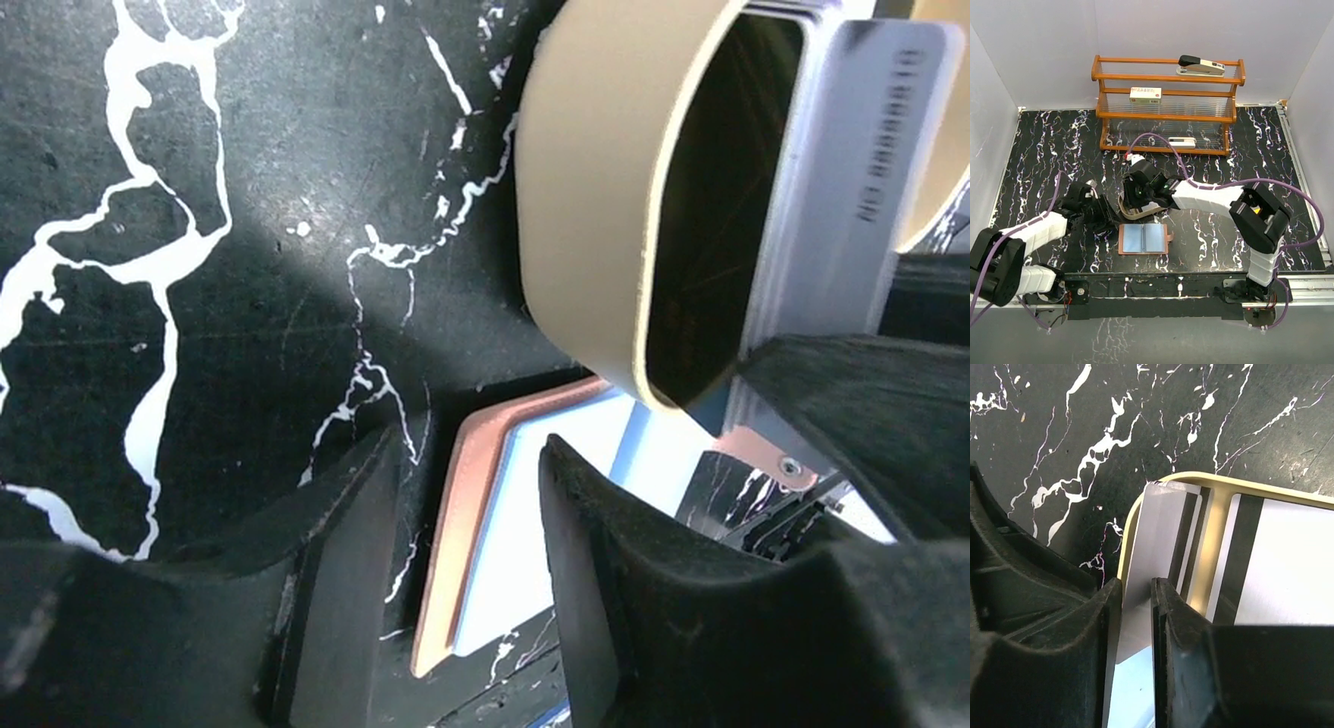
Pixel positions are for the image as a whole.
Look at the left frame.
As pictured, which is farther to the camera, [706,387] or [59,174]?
[706,387]

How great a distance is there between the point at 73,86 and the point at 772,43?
109 mm

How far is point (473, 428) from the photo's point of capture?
0.512ft

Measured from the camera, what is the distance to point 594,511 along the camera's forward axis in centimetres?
9.2

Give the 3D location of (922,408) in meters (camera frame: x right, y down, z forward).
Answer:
(0.073, 0.007, 0.096)

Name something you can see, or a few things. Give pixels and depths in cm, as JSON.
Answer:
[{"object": "tray", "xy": [597, 198], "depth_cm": 10.6}]

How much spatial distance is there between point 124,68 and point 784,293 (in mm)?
115

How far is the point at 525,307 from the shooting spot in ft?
0.527

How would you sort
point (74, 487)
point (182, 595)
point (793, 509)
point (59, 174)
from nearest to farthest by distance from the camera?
1. point (182, 595)
2. point (59, 174)
3. point (74, 487)
4. point (793, 509)

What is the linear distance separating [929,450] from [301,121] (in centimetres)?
12.1

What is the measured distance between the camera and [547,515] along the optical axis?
4.81 inches

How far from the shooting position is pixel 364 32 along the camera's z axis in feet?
0.332

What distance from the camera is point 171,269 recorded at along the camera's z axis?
9.9 cm

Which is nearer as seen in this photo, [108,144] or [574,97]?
[108,144]

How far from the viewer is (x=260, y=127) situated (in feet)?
0.320

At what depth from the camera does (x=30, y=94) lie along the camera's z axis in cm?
7.8

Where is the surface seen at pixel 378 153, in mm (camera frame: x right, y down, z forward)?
(-18, -41, 113)

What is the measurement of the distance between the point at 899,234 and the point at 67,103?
12.8cm
